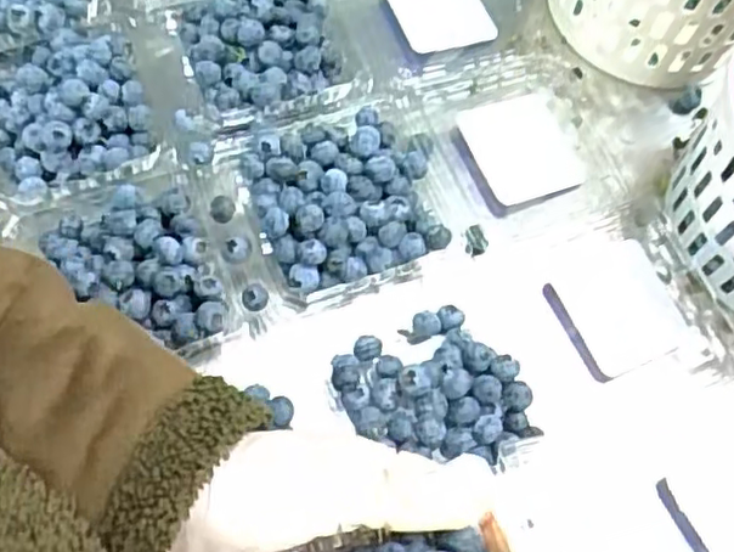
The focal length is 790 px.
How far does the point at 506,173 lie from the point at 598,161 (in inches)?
2.58

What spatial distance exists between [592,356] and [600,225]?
84 millimetres

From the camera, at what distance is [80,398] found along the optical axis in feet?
0.864

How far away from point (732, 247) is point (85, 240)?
14.29 inches

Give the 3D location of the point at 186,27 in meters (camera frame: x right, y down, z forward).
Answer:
(-0.116, -0.159, 0.501)

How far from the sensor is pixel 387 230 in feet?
1.464

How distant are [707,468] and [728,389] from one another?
0.166 ft

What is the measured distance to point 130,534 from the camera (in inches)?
9.82

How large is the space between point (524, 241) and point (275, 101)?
17.4 cm

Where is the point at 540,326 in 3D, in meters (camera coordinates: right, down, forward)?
(0.102, 0.030, 0.464)

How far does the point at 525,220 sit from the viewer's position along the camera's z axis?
19.13 inches

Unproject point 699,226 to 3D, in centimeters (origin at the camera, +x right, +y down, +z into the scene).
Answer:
(19.2, -2.8, 45.5)

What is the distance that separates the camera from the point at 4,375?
0.268m

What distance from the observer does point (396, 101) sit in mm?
491

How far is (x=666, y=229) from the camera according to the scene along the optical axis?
0.488 metres

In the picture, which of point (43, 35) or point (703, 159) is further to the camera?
point (43, 35)

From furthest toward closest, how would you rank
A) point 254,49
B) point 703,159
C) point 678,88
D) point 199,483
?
point 678,88
point 254,49
point 703,159
point 199,483

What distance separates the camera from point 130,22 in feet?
1.679

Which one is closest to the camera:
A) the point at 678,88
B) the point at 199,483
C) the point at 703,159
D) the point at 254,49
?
the point at 199,483

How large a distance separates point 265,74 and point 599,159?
0.726 ft

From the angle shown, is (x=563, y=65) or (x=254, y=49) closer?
(x=254, y=49)

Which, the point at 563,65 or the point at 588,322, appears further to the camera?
the point at 563,65

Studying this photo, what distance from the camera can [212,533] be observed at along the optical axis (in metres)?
0.260
